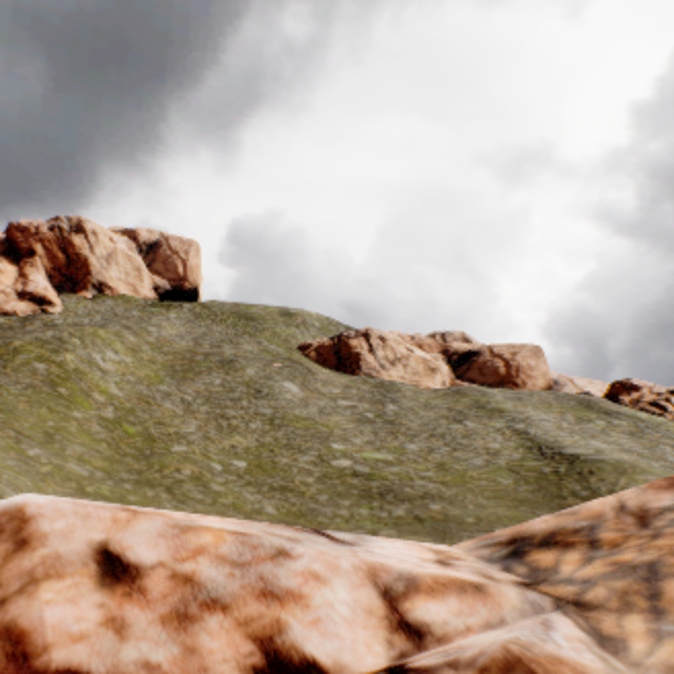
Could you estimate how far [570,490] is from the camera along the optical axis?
31232 mm

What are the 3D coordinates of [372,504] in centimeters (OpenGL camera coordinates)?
(151, -772, -2930)

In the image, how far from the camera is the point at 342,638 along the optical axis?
4610 millimetres

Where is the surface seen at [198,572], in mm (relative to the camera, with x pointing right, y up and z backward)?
(-1030, -1752, -4605)

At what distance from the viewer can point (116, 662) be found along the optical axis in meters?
3.94

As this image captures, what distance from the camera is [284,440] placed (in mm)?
39217

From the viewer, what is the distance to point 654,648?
484 cm

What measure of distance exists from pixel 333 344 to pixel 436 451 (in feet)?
104

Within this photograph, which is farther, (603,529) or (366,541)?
(603,529)

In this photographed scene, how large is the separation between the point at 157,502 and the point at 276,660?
23633mm

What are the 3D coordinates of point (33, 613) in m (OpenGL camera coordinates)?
(-2.01, -1.84, -4.00)

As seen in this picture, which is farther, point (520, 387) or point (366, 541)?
point (520, 387)

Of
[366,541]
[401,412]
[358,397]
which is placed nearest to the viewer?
[366,541]

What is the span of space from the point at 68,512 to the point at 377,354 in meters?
63.9

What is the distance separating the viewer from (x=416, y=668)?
12.9 feet

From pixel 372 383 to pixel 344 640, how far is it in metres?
56.8

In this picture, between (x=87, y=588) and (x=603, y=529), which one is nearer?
(x=87, y=588)

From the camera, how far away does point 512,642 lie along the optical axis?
409 centimetres

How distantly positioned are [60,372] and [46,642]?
3779 centimetres

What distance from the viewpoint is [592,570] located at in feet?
19.8

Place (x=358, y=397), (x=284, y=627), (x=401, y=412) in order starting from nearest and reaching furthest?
(x=284, y=627) < (x=401, y=412) < (x=358, y=397)

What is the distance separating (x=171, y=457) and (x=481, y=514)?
15679mm

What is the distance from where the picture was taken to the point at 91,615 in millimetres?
4104
